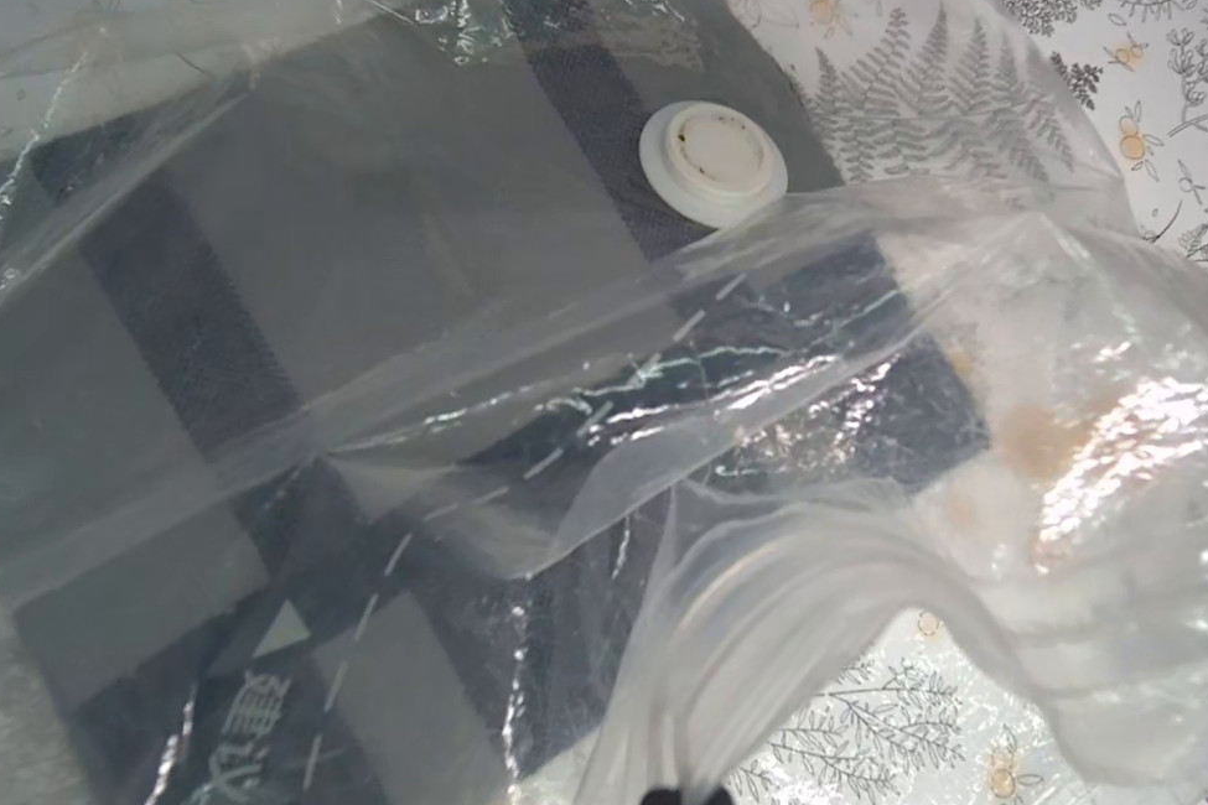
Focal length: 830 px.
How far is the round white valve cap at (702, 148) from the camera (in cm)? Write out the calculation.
Physical size ≈ 5.1 cm
Edges: (673, 103), (747, 218)
Size in pixels = sqrt((747 - 673)^2 + (218 - 103)^2) = 137 px
Distance = focal length * physical size / size in pixels = 830 * 5.1 / 137 = 30.9 cm
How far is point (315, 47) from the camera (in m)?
0.30
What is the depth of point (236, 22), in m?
0.30
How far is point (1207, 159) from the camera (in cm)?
39.5
